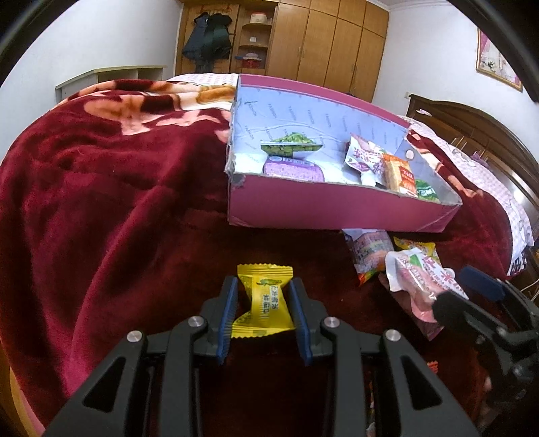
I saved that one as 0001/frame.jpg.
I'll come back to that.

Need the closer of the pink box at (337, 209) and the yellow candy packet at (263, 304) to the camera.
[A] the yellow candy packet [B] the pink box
A

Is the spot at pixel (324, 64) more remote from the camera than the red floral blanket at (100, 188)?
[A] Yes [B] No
A

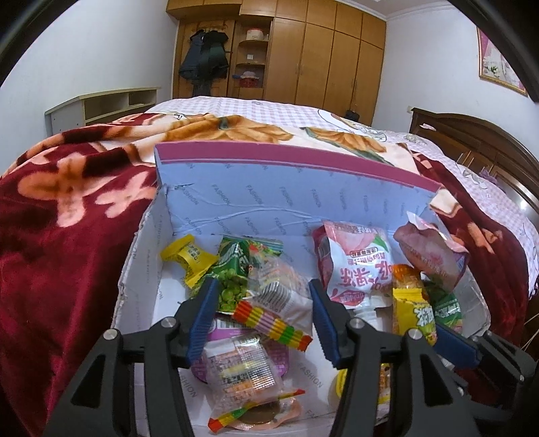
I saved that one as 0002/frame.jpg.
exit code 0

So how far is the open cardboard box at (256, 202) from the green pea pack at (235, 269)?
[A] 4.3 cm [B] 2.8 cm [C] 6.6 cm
C

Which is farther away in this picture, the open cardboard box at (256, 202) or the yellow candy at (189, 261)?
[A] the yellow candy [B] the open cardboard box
B

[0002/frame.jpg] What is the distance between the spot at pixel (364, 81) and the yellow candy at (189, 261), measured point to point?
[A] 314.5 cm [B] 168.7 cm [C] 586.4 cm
A

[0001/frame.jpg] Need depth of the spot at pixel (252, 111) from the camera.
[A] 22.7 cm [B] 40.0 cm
A

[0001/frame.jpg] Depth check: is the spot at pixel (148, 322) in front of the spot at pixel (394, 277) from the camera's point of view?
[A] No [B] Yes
B

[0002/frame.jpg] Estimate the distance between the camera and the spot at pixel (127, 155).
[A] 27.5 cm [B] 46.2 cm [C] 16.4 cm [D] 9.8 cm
A

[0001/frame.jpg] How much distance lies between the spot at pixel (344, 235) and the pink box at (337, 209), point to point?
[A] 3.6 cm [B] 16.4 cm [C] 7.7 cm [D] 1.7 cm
A

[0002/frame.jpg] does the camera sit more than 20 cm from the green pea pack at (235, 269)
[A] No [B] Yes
A

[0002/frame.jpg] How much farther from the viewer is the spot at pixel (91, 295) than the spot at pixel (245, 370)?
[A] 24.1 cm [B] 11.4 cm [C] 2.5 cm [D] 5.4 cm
C

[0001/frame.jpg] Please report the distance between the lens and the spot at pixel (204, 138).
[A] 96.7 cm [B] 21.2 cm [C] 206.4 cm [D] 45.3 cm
B

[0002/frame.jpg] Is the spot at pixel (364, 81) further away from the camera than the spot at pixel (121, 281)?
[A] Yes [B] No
A

